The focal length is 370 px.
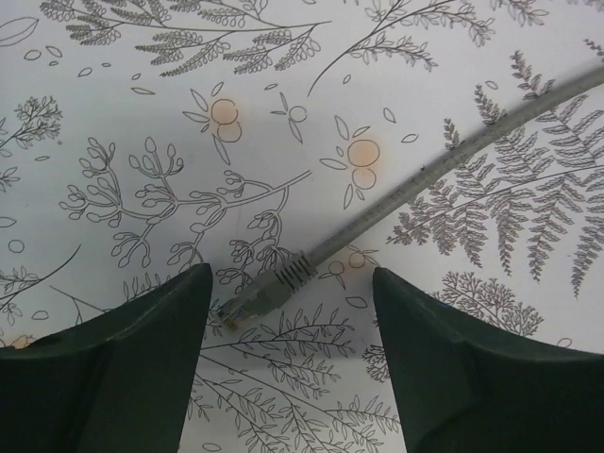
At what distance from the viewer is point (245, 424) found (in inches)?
6.26

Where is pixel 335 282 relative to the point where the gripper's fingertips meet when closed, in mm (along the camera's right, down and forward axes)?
(18, 4, 4)

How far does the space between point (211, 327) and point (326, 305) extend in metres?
0.049

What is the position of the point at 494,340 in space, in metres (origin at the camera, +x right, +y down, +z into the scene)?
(0.041, 0.023, 0.076)

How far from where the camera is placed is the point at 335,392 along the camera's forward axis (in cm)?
15.8

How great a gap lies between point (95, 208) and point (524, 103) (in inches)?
7.02

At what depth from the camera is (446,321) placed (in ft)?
0.290

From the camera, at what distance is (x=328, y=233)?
15.1cm

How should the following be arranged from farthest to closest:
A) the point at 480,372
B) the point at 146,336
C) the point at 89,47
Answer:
1. the point at 89,47
2. the point at 146,336
3. the point at 480,372

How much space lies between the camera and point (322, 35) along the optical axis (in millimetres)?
145

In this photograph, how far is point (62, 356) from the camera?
57 mm

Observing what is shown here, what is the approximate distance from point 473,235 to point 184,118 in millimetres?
127

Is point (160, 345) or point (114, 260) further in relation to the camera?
point (114, 260)

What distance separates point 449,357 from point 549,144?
0.391ft

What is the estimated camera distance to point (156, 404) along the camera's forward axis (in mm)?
91

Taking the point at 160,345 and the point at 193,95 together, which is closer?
the point at 160,345

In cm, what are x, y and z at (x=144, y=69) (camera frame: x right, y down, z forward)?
(-5.9, -6.4, 14.6)

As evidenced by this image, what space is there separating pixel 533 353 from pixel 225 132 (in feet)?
0.409

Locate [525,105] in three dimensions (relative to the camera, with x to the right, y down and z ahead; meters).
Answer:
(0.092, -0.050, 0.147)

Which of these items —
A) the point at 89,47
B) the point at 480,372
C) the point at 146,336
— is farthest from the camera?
the point at 89,47

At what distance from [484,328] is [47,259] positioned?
0.531 ft

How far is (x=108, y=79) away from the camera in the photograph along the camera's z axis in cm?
14.6

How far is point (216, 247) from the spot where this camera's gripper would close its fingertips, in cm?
3.3

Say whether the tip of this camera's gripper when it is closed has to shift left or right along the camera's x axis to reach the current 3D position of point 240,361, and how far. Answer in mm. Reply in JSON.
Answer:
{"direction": "left", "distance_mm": 22}

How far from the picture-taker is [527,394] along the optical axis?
0.052 m

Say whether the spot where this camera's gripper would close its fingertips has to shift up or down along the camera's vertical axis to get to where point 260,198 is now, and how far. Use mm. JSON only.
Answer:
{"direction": "up", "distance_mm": 31}

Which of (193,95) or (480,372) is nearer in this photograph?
(480,372)
